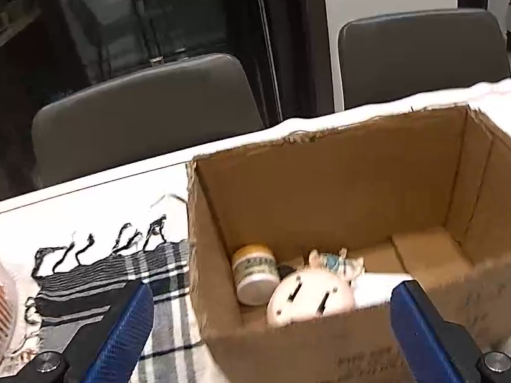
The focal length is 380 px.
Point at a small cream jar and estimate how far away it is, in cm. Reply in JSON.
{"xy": [254, 274], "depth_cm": 31.8}
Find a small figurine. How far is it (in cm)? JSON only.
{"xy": [334, 263], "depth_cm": 33.8}
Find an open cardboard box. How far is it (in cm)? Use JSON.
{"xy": [480, 311], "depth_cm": 20.6}
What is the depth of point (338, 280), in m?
0.303
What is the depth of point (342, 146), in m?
0.291
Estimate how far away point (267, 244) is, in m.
0.345
